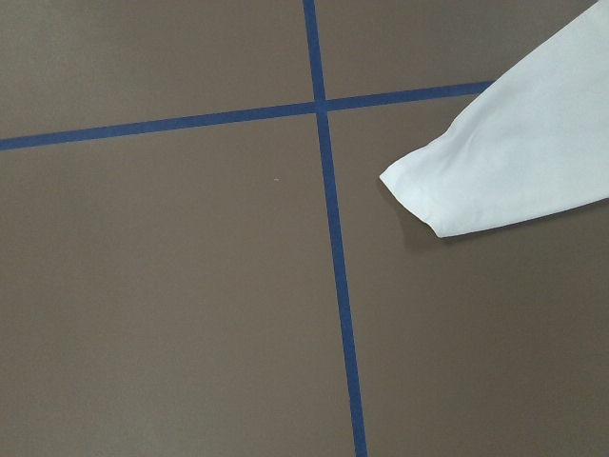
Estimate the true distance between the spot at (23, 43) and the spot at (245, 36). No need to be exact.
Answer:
8 inches
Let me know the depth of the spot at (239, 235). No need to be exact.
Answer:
15 inches
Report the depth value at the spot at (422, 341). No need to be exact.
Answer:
15 inches
